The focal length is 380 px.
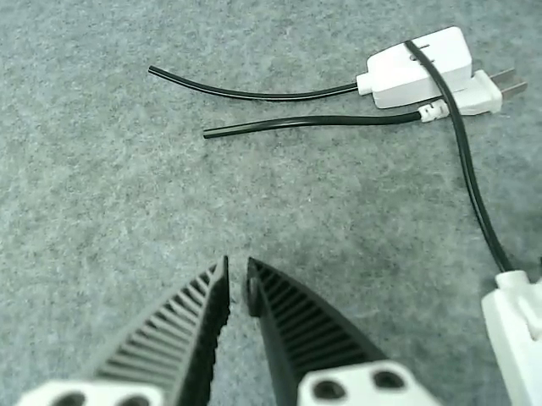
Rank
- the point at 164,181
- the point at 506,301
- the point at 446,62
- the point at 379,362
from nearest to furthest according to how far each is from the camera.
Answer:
1. the point at 379,362
2. the point at 506,301
3. the point at 446,62
4. the point at 164,181

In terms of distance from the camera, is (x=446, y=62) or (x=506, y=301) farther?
(x=446, y=62)

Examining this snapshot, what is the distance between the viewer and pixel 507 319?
0.15 m

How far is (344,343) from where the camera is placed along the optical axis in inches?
3.46

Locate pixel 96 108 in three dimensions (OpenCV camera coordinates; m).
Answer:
(-0.114, -0.062, 0.254)

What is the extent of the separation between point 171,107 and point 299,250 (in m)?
0.13

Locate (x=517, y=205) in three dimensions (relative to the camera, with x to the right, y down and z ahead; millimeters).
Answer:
(122, 1, 189)

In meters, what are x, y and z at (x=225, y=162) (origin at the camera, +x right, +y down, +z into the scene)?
(-0.026, -0.024, 0.223)

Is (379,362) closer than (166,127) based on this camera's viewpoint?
Yes

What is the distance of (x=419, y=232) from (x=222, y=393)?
0.395 ft

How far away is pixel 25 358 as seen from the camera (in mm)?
192

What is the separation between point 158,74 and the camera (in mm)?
259

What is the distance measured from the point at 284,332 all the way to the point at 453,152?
0.516ft

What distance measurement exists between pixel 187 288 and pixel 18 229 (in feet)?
0.55

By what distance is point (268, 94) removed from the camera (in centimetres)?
23.7

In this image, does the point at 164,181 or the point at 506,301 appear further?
the point at 164,181

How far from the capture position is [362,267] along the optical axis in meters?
0.19

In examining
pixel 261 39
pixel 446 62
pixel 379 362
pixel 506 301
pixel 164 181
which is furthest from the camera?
pixel 261 39

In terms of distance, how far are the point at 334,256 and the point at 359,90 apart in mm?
98

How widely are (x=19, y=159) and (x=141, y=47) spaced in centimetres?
11.1

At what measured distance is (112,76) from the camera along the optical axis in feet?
0.87

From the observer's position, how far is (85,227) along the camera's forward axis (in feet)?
0.71

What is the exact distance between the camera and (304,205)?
20.4cm
